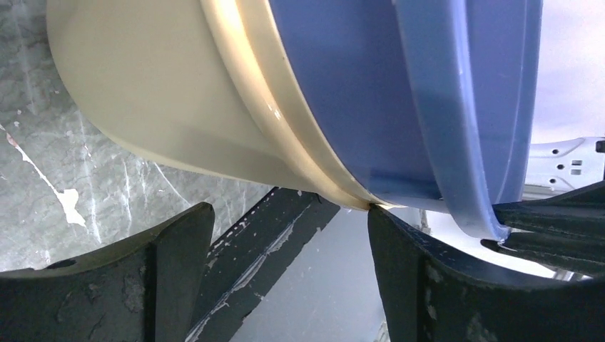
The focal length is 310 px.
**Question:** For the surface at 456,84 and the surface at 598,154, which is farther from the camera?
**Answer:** surface at 598,154

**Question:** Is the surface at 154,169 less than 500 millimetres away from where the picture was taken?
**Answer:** Yes.

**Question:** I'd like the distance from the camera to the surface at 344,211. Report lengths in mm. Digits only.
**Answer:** 572

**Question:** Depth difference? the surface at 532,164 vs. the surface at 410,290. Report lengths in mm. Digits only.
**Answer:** 279

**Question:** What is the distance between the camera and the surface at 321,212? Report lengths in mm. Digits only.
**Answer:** 514

